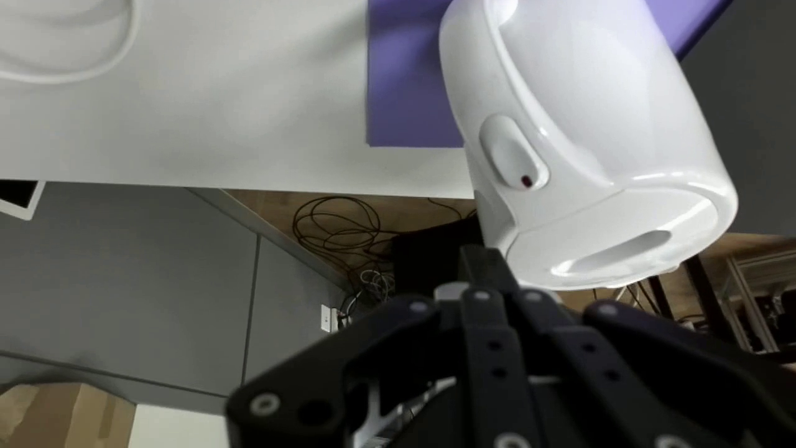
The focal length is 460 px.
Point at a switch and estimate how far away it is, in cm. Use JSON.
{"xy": [513, 153], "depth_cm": 18.9}
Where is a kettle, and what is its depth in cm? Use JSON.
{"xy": [622, 93], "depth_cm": 21.0}
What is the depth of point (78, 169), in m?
0.434
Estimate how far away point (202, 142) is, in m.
0.411
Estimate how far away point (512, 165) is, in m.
0.190
